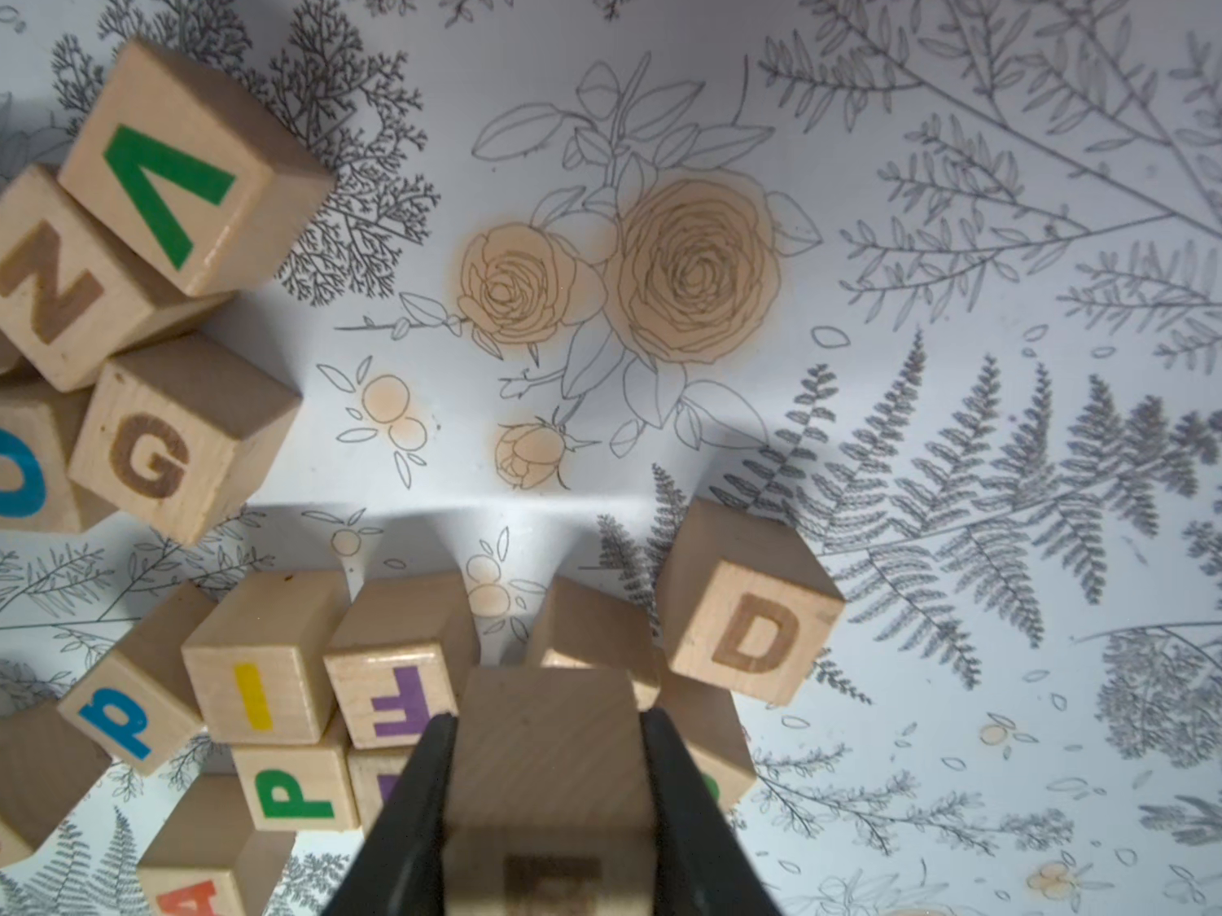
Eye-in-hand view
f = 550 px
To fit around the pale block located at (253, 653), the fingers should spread 3.2 cm.
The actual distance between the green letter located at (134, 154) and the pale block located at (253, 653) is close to 10.0 cm.
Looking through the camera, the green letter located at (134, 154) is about 9.6 cm away.
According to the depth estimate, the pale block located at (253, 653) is 12.9 cm from the camera.
